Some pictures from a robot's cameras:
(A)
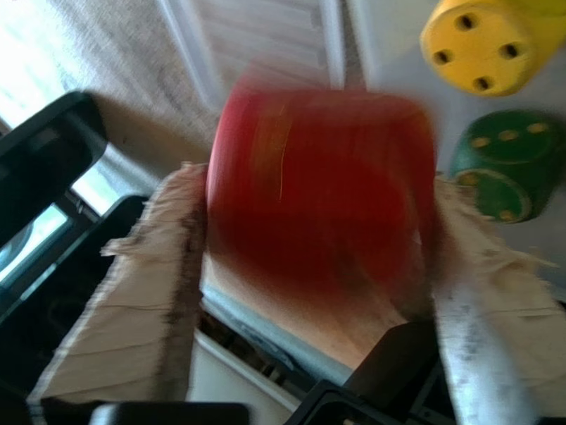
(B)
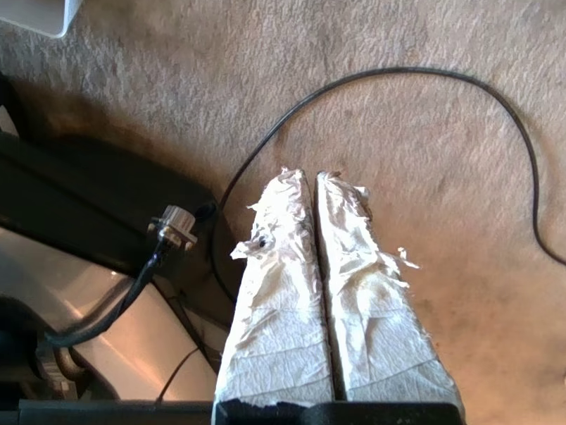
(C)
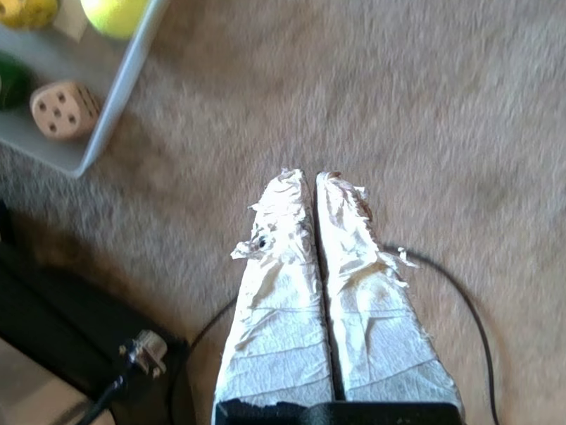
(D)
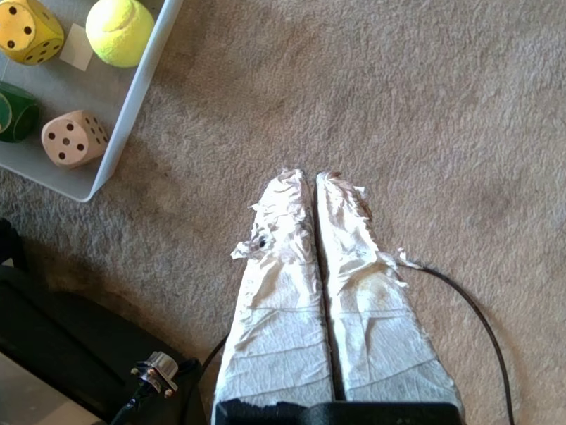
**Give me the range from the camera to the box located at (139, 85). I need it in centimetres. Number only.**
44.6

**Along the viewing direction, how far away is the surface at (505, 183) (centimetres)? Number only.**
52.6

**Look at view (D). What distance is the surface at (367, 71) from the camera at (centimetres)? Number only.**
49.7

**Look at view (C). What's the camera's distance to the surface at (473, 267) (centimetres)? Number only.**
55.5

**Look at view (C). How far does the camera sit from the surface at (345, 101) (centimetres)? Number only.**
49.8

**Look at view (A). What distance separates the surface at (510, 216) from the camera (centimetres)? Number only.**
25.9

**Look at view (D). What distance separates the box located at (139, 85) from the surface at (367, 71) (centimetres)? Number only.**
24.1

